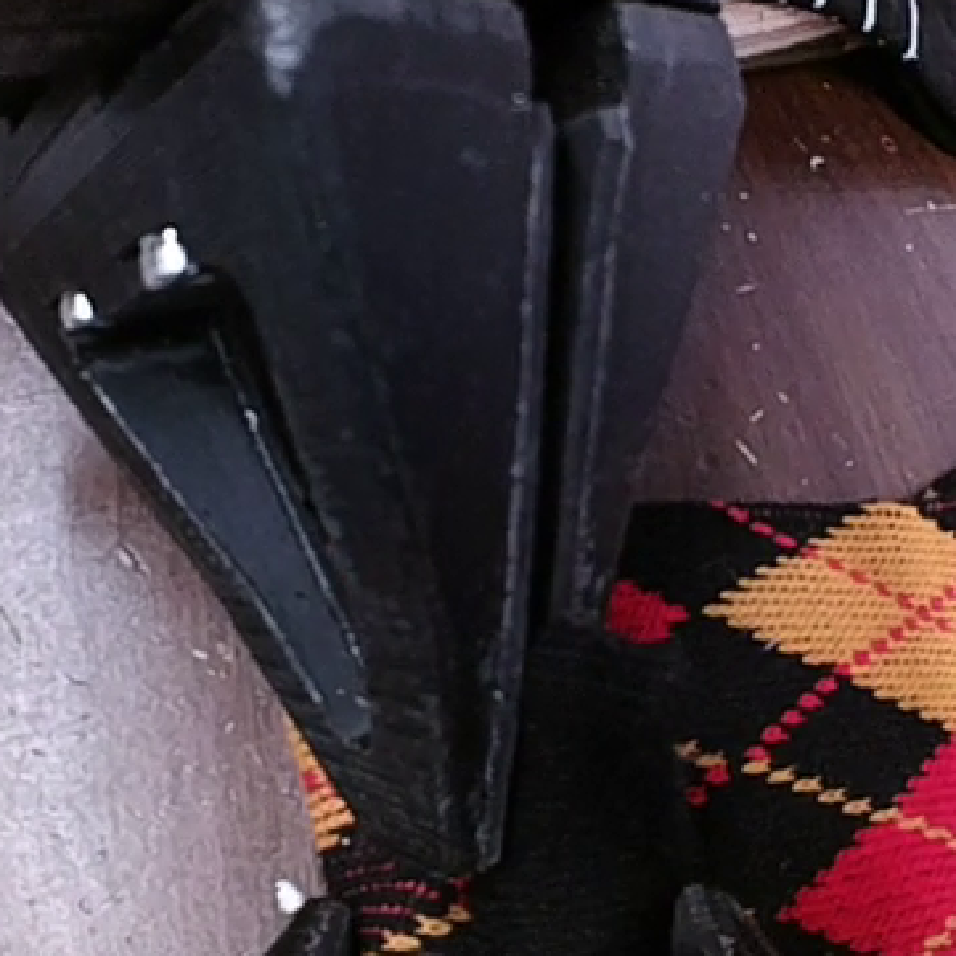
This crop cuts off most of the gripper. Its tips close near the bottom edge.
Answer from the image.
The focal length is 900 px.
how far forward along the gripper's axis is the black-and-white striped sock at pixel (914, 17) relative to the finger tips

about 4.4 inches

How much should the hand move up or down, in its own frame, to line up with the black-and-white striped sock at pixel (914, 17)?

4.2 inches up

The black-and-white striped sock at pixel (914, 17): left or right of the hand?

right

